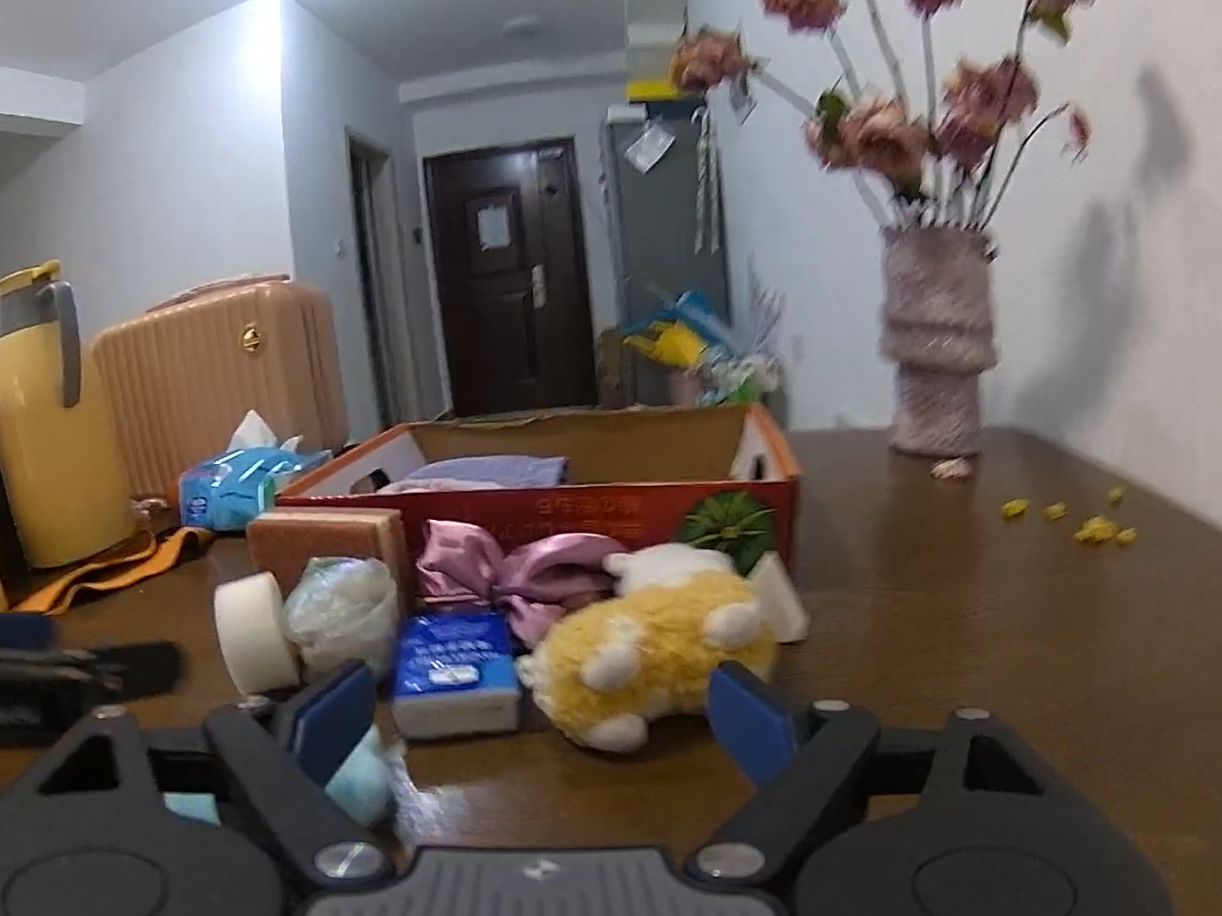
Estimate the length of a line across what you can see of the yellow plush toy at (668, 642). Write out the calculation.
Actual size: about 9.7 cm
Edges: (580, 745), (733, 567)
Size in the image = sqrt((733 - 580)^2 + (745 - 567)^2) = 235 px
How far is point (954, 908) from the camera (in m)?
0.043
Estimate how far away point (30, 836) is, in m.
0.047
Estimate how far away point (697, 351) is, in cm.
258.4
